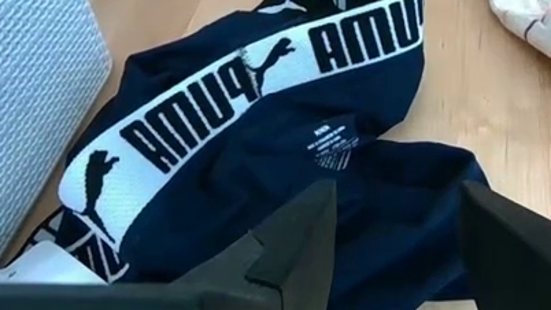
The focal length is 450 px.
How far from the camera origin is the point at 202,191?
178mm

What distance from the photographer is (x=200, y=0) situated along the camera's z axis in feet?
1.052

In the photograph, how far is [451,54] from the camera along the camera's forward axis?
26.7 cm

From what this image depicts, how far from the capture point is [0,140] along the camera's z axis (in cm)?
21.6

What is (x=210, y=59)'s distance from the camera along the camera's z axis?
216 millimetres

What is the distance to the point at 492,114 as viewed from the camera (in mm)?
242

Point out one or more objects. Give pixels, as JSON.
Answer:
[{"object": "white lettered band", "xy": [225, 91]}]

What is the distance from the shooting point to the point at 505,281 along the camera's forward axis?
0.073 metres

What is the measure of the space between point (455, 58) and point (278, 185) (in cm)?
16.2

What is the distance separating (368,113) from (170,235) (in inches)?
4.43

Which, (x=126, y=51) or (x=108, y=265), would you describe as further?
(x=126, y=51)

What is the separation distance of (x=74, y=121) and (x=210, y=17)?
4.38 inches

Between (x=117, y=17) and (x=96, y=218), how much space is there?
0.672 ft

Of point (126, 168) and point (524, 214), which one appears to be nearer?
point (524, 214)

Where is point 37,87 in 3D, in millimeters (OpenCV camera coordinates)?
(-112, -33, 228)

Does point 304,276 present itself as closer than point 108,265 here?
Yes

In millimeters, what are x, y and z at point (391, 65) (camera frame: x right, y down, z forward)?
(60, -47, 223)

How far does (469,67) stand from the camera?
0.851 feet
